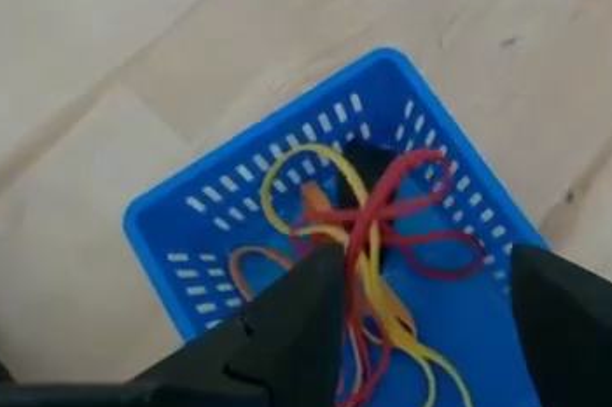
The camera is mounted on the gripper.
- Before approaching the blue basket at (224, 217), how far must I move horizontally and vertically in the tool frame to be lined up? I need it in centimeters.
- left: 7.2 cm / down: 4.3 cm
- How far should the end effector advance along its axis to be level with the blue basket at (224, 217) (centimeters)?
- around 11.0 cm
